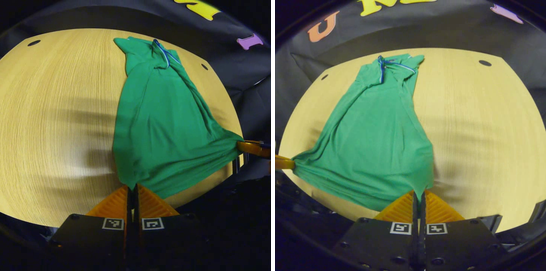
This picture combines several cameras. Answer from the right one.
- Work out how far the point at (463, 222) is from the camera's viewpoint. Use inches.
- 2.3in
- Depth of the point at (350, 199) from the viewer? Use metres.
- 0.194m
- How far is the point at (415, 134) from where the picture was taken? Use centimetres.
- 24.1cm
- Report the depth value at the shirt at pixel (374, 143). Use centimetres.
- 24.8cm
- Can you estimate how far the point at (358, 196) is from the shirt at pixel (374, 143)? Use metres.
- 0.131m
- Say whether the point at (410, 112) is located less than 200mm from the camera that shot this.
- no
